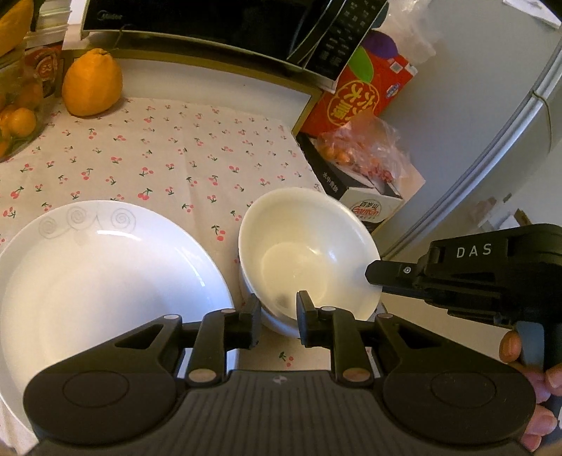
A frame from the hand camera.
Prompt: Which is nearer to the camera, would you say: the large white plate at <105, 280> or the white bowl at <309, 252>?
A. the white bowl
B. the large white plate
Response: B

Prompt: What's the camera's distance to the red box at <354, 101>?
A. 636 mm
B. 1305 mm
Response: A

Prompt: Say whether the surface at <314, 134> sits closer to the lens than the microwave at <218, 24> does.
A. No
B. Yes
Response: A

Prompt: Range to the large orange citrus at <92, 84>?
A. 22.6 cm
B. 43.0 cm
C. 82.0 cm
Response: A

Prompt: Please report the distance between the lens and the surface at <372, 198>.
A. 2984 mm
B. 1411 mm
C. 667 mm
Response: C

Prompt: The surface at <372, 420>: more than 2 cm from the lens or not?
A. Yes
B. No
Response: A

